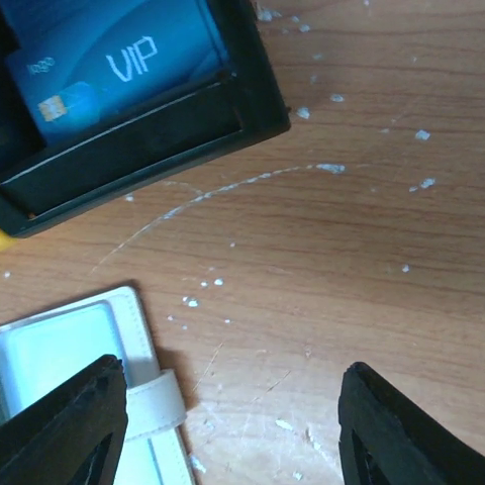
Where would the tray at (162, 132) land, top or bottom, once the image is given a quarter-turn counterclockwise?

Bottom

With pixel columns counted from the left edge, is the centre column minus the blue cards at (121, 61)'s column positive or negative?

Positive

